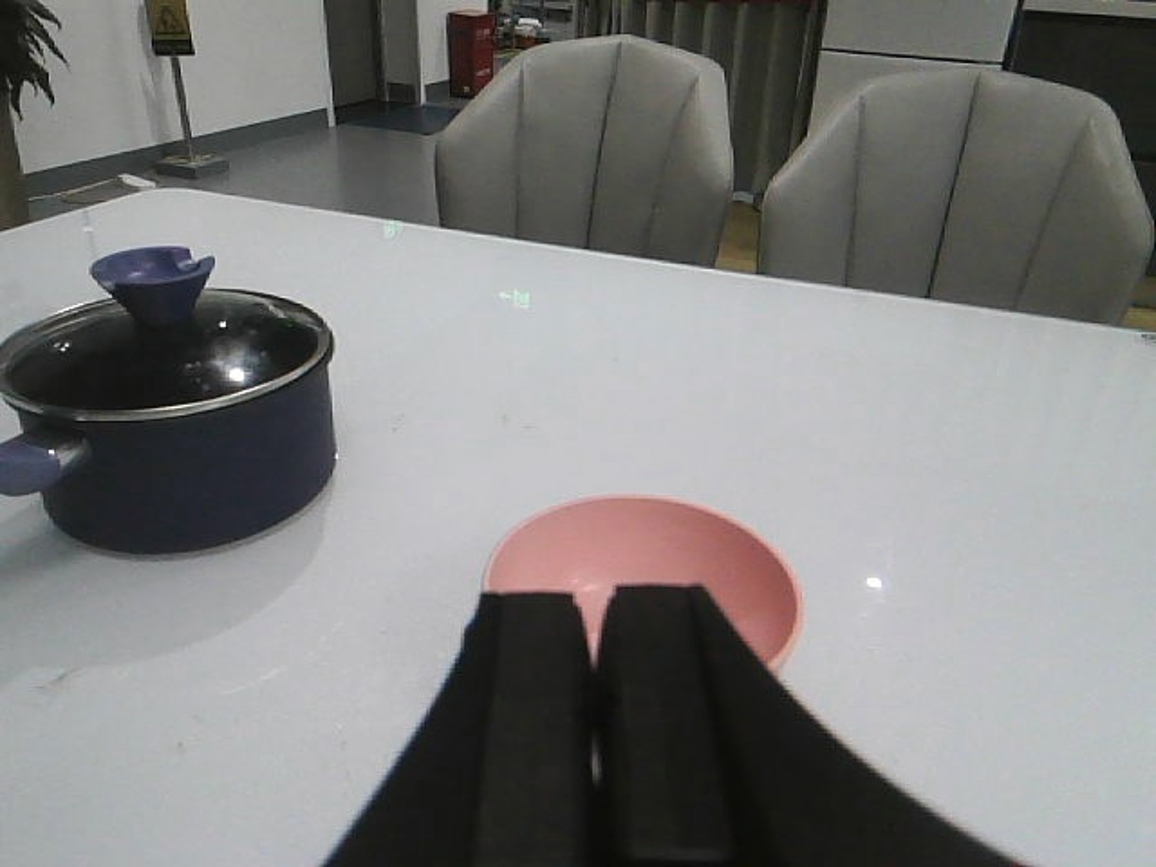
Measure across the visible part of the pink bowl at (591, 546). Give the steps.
Real size ≈ 13.2 cm
Edges: (492, 559), (799, 591)
Size in the image = √((799 − 492)² + (591 − 559)²) = 309 px
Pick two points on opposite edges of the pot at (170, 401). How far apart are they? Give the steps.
Real size ≈ 16.6 cm
Edges: (167, 248), (167, 551)
Size in the image = 551 − 248 = 303 px
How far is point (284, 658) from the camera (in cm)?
41.1
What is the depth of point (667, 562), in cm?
43.8
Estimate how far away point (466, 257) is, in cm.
93.8
